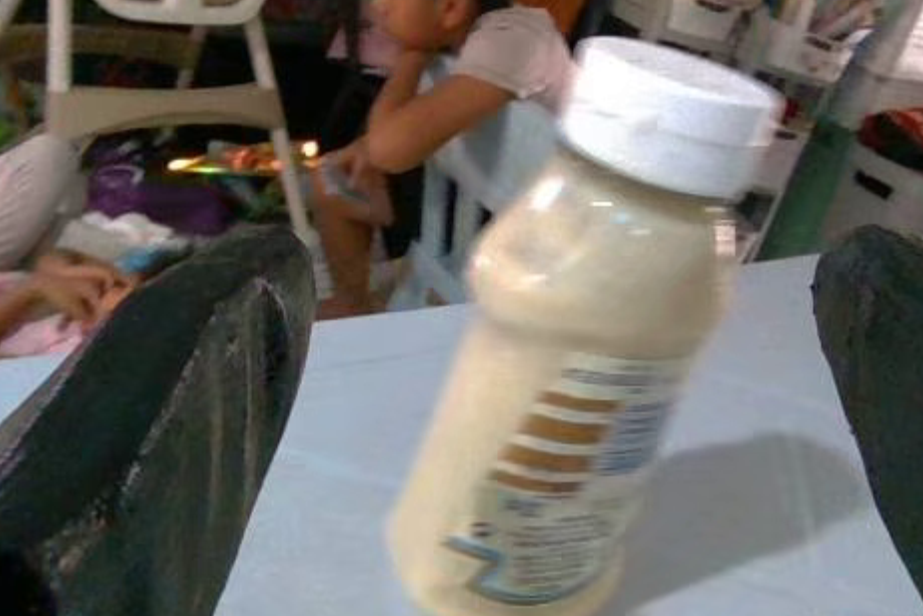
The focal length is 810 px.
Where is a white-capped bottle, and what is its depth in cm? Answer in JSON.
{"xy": [578, 367], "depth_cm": 15.9}
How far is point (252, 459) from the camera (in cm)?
8.5
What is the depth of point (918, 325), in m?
0.080
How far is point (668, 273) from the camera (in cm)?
15.3
